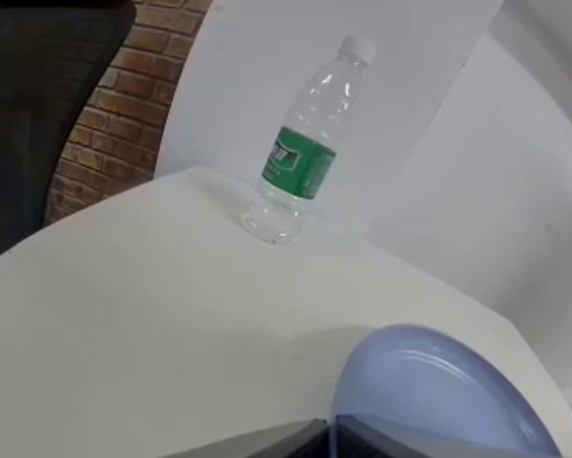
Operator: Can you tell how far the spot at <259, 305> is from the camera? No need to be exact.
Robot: The estimated depth of the spot at <259, 305> from the camera is 19 cm.
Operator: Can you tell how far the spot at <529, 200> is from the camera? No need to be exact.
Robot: The estimated depth of the spot at <529, 200> from the camera is 49 cm.
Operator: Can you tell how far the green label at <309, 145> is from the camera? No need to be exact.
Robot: The estimated depth of the green label at <309, 145> from the camera is 25 cm.
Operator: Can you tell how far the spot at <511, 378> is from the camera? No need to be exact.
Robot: The estimated depth of the spot at <511, 378> from the camera is 23 cm.
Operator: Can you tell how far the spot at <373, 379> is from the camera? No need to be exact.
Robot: The estimated depth of the spot at <373, 379> from the camera is 13 cm.
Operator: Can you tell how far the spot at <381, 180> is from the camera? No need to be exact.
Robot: The estimated depth of the spot at <381, 180> from the camera is 41 cm.
